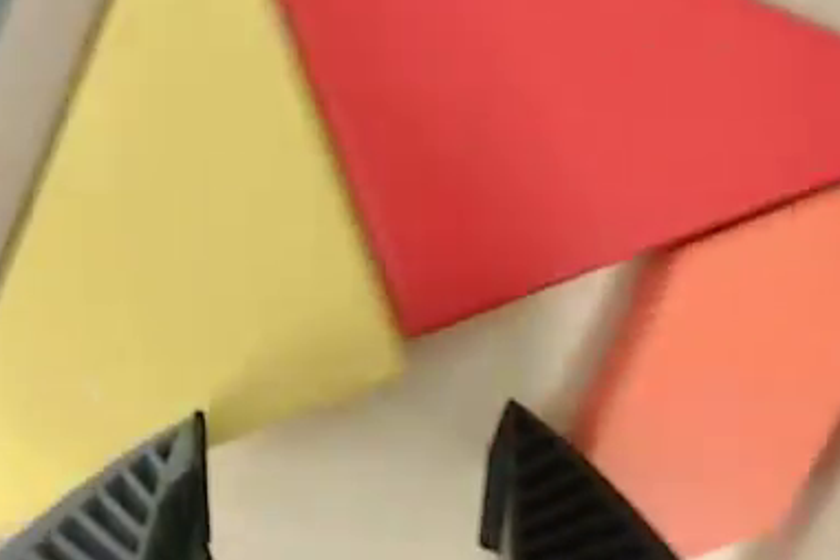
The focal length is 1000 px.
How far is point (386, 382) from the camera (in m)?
0.117
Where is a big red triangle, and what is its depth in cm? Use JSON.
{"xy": [552, 104], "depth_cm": 10.8}
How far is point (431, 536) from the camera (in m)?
0.122
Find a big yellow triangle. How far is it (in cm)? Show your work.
Location: (190, 270)
Edge pixels: (43, 179), (390, 317)
Size in pixels = √((390 − 43)² + (317 − 179)²) = 373 px
Actual size ≈ 4.2 cm
Depth = focal length × actual size / size in pixels = 1000 × 4.2 / 373 = 11.3 cm
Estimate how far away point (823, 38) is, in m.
0.104
